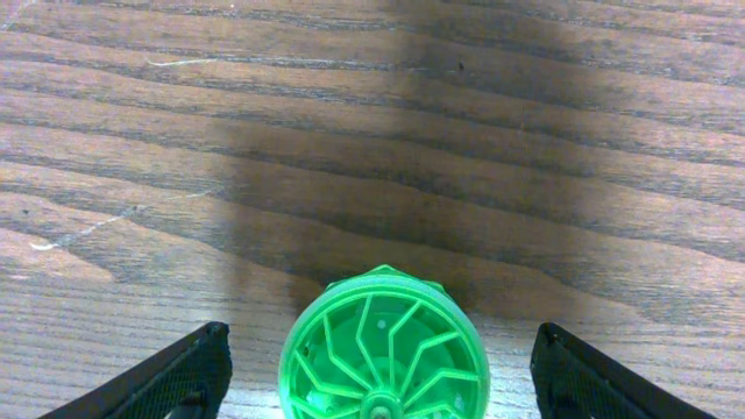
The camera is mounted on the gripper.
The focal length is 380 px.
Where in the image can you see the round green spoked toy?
(384,363)
